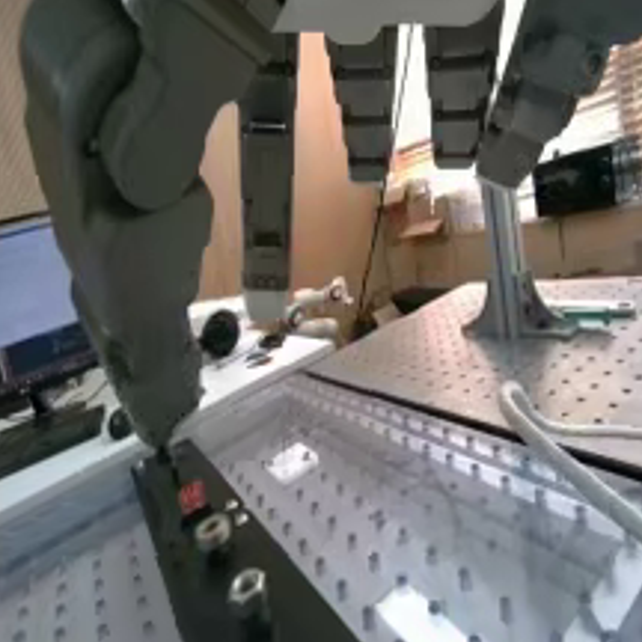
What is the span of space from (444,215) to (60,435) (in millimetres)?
2729

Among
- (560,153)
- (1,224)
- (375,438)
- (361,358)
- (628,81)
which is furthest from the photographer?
(560,153)

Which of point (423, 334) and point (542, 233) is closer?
point (423, 334)

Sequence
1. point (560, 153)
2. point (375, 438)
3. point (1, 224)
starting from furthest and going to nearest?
point (560, 153), point (1, 224), point (375, 438)

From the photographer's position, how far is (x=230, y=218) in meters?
2.750

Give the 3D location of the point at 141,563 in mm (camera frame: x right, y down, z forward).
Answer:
(-138, 140, 313)

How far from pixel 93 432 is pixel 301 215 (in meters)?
2.391

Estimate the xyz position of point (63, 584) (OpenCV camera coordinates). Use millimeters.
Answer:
(-199, 153, 317)

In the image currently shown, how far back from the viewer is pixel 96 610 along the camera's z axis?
0.280 metres

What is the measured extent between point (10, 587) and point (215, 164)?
2577 mm

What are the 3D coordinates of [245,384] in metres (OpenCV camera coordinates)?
(-0.162, 0.103, 0.874)

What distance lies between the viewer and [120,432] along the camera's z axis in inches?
31.13

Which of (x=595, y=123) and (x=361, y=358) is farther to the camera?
(x=595, y=123)

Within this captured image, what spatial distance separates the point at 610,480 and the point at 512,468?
58 mm

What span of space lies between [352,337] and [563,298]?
8.961 ft

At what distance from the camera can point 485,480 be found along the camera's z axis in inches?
11.07

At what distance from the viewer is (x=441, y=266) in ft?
10.205

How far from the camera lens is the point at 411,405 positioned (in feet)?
1.400

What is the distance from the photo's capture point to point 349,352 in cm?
64.1

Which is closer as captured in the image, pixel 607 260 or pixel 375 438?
pixel 375 438

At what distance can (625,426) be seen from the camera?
279 millimetres

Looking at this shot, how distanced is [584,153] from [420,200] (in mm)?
1285

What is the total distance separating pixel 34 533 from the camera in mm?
404
